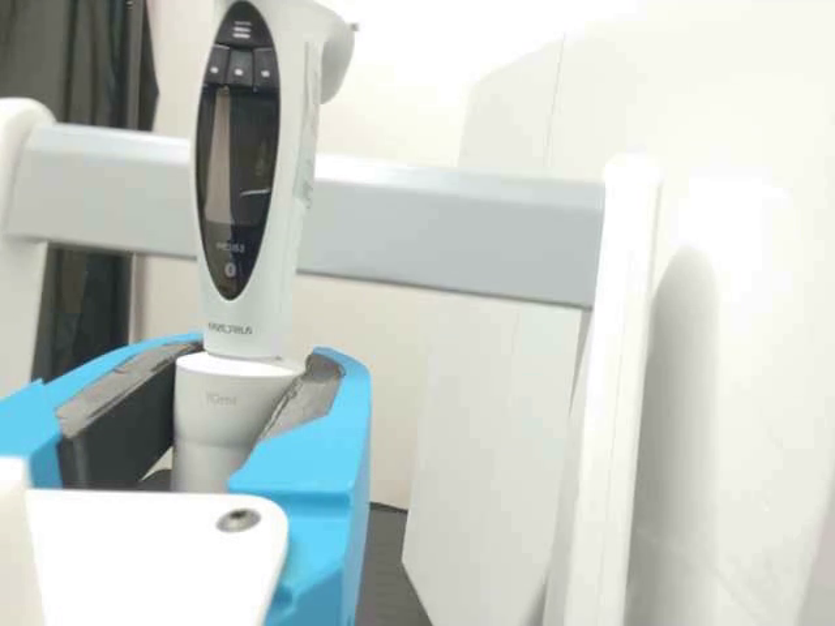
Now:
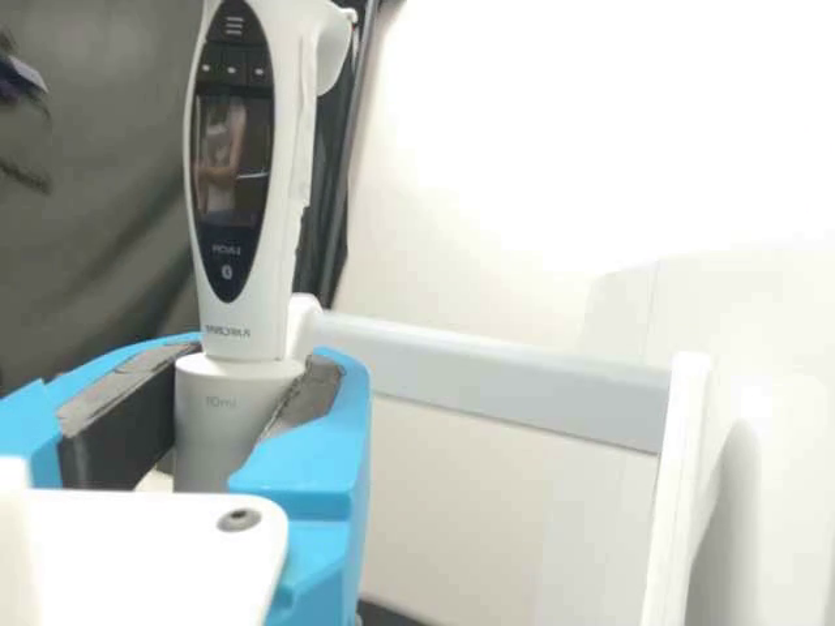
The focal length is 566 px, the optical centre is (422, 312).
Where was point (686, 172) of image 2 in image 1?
out of view
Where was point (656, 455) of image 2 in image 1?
[586, 303]
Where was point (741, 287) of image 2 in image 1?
[691, 56]
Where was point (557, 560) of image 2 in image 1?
[441, 430]
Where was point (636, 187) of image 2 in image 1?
out of view
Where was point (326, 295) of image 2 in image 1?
hidden
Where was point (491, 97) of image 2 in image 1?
out of view
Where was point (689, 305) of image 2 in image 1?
[607, 101]
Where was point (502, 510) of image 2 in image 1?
[377, 379]
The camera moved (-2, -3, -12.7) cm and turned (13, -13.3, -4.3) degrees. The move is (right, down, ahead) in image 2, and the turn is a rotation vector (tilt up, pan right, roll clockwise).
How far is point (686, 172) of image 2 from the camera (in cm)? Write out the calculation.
In image 1: out of view, so can't triangulate
Estimated depth ≈ 88.7 cm
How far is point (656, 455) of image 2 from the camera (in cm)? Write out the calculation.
In image 1: (586, 303)
Lens distortion: small
Without the rotation = (586, 303) rotated by (-13, 13.3, 4.3) degrees = (744, 459)
Shift in x = 744 − 656 = 88 px
Pixels from centre = 744 − 422 = 322 px
Depth = (focal length × move right − pixels from centre × move ahead) / shift = (566 × (-2) − 322 × (-12.7)) / 88 = (-1132 − (-4089.4)) / 88 = 2957.4 / 88 = 33.6 cm
